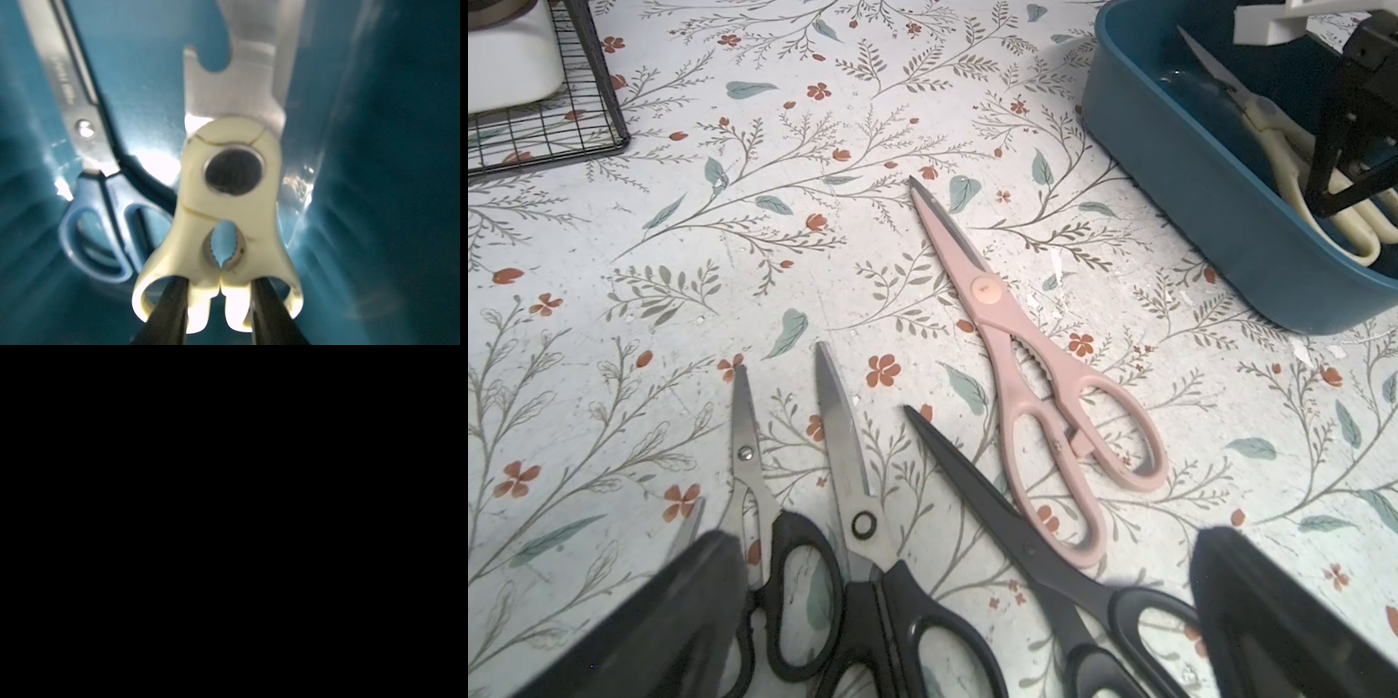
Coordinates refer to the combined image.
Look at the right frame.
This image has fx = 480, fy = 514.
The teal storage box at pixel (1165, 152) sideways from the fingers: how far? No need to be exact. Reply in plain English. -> 12 cm to the right, approximately.
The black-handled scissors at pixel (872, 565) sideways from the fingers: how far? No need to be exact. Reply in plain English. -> 4 cm to the left, approximately.
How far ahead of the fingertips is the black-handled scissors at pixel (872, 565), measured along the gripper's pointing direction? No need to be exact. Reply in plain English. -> The black-handled scissors at pixel (872, 565) are 6 cm ahead.
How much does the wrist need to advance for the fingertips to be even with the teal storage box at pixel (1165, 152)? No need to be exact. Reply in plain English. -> The teal storage box at pixel (1165, 152): 22 cm.
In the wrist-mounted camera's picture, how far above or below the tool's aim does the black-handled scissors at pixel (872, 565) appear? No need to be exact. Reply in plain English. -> That's 9 cm down, gripper frame.
